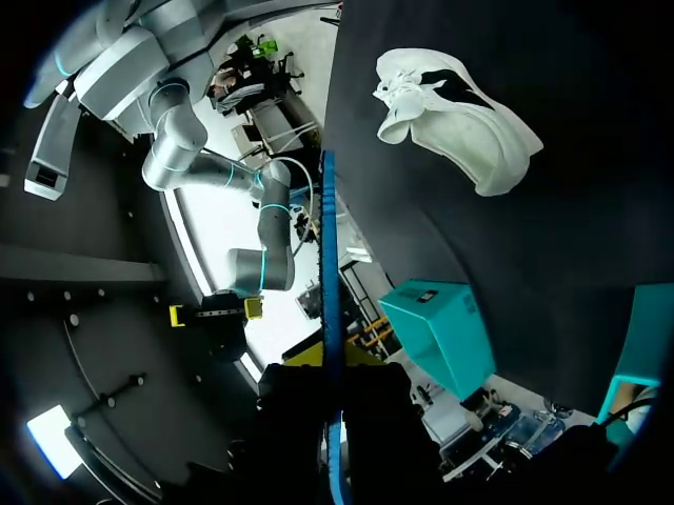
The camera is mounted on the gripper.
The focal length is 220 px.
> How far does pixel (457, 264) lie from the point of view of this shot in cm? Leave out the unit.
46.5
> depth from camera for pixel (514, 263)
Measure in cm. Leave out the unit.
29.3
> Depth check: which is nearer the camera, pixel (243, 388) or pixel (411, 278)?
pixel (411, 278)
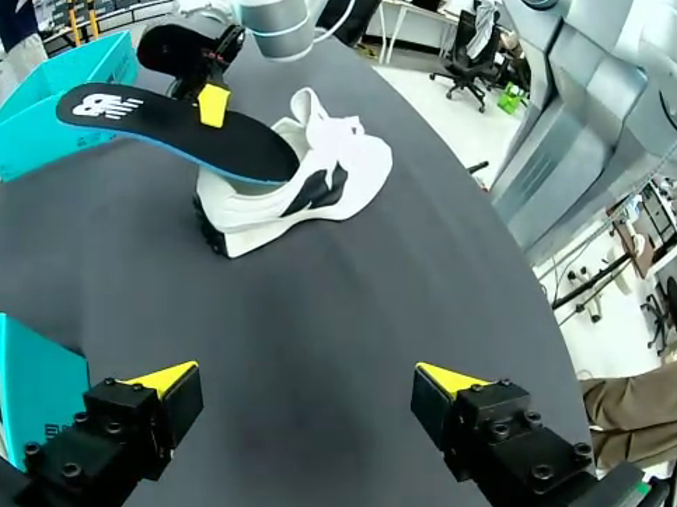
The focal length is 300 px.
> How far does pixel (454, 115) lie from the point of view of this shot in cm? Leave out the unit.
229.2
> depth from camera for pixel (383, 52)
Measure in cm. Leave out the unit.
267.7
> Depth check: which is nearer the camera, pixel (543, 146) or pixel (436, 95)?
pixel (543, 146)
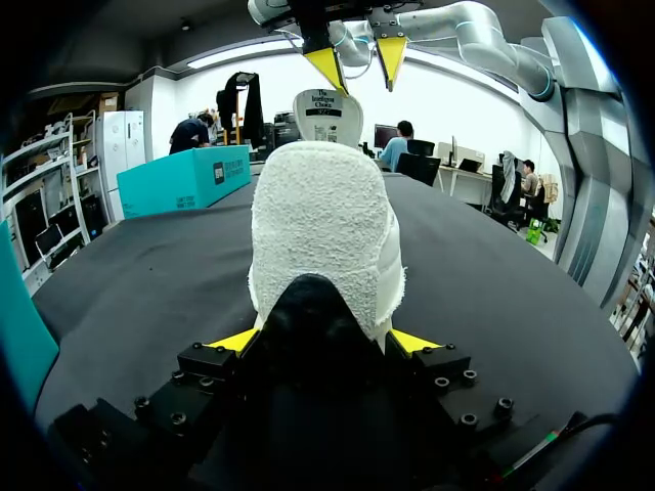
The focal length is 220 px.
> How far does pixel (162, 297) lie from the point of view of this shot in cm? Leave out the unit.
16.0
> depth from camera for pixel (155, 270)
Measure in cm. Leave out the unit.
19.9
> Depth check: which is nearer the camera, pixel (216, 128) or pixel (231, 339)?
pixel (231, 339)
